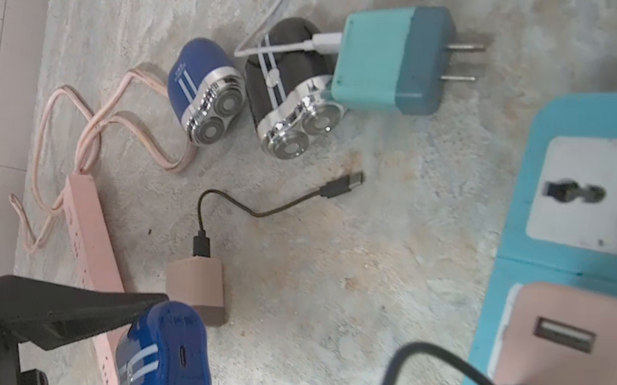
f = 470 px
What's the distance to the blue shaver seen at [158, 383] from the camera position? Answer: 7.5 inches
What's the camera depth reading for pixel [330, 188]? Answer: 10.9 inches
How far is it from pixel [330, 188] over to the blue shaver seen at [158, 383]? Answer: 5.5 inches
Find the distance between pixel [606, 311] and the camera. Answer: 6.2 inches
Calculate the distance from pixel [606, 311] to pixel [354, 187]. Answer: 5.4 inches
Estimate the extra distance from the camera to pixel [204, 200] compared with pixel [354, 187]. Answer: 3.2 inches
